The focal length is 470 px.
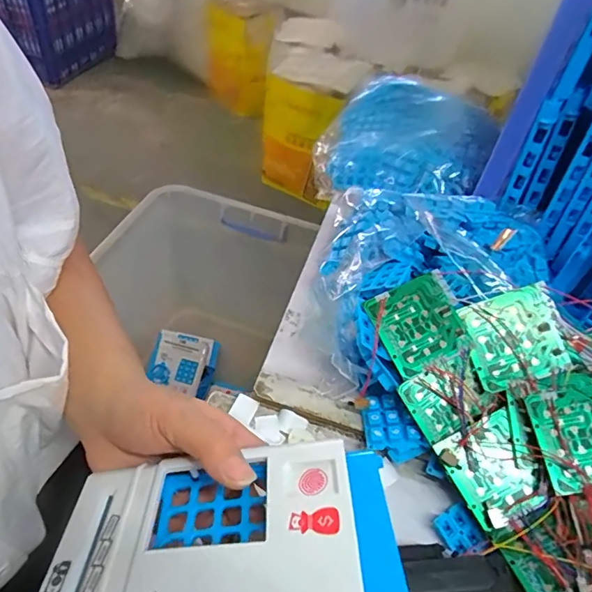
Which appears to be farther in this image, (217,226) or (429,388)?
(217,226)

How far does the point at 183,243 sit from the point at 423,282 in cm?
110.8

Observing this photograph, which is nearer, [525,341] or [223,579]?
[223,579]

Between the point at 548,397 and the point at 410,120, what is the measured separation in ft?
1.399

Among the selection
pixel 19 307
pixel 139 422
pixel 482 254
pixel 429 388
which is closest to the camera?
pixel 139 422

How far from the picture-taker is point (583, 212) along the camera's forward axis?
51.7 centimetres

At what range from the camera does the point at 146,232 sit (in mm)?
1396

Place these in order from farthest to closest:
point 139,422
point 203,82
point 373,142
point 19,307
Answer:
1. point 203,82
2. point 373,142
3. point 19,307
4. point 139,422

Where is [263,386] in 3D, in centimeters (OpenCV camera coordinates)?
(-2.9, 8.1, 41.1)

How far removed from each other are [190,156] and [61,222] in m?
2.051

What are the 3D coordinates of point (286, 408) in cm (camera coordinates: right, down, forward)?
(-0.8, 9.8, 40.3)

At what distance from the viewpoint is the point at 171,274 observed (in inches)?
55.12

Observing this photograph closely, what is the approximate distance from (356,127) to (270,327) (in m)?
0.754

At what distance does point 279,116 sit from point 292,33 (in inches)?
20.21

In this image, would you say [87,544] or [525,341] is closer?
[87,544]

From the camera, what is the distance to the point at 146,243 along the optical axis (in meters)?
1.395

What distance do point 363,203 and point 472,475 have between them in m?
0.284

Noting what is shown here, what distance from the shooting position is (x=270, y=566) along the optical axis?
19.0 centimetres

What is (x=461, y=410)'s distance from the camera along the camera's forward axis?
37.6cm

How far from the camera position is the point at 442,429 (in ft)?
1.218

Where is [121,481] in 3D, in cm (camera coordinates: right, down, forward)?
(-9.4, 10.0, 24.1)

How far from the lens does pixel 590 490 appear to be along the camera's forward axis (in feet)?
1.083

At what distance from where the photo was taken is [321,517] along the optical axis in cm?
20.6
